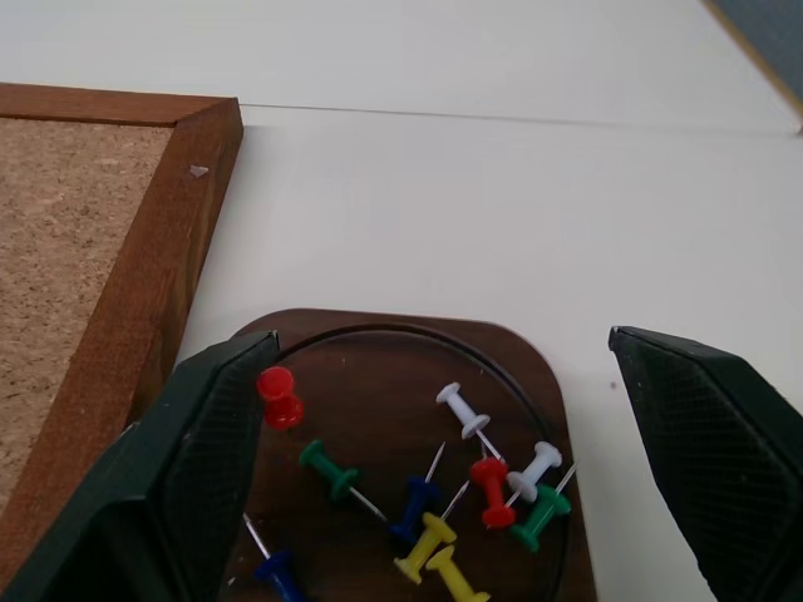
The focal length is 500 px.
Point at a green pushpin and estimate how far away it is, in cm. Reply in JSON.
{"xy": [550, 504], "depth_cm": 11.3}
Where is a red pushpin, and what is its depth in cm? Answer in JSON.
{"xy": [489, 473], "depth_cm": 11.7}
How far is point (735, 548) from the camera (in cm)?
6.6
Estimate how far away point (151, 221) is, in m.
0.149
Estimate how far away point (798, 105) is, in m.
0.253
